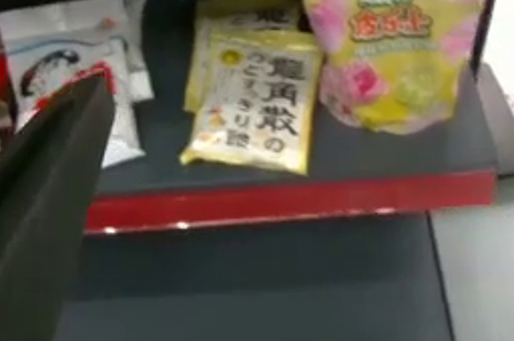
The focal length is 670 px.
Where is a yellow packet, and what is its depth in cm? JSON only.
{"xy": [253, 125], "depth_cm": 70.0}
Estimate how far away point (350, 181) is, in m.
0.69
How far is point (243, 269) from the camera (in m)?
1.05
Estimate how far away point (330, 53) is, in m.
0.67
